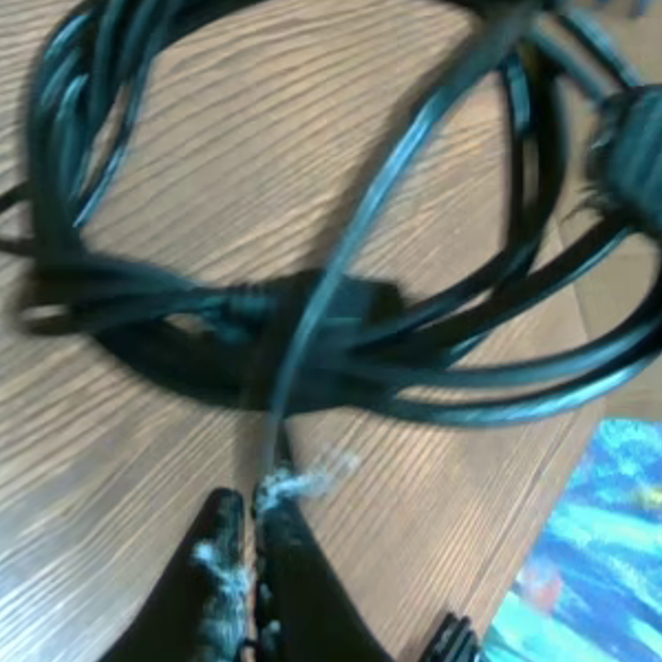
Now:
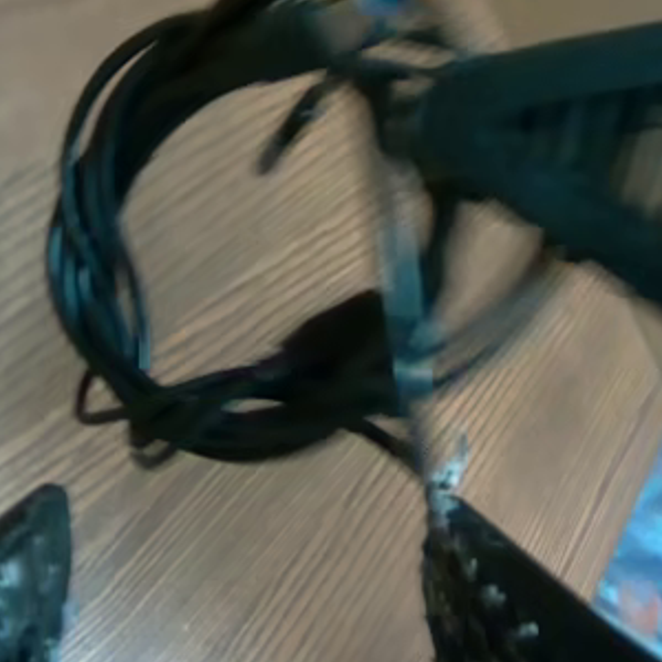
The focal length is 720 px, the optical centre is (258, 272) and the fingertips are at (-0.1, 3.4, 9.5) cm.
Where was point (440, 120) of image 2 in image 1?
[633, 147]
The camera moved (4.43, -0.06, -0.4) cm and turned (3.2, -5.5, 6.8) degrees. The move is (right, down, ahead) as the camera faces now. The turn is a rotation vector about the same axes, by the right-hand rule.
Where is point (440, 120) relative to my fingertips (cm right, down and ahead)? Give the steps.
Same point in image 1: (633, 147)
Lens distortion: small
Without the rotation = (633, 147) rotated by (-3.2, 5.5, -6.8) degrees = (705, 133)
Shift in x = 705 − 440 = 265 px
Pixels from centre = 705 − 258 = 447 px
Depth = (focal length × move right − pixels from centre × move ahead) ÷ shift = (720 × 4.43 − 447 × (-0.4)) ÷ 265 = (3189.6 − (-178.8)) ÷ 265 = 3368.4 ÷ 265 = 12.7 cm
Right of the camera = (x − centre x) × depth ÷ focal length = (440 − 258) × 12.7 ÷ 720 = 3.2 cm
Down from the camera = (y − centre y) × depth ÷ focal length = (120 − 272) × 12.7 ÷ 720 = -2.7 cm
Offset = (right, down, depth) − fingertips = (3.2, -2.7, 12.7) − (-0.1, 3.4, 9.5) = (3.3, -6.1, 3.2) cm
Between the fingers? no
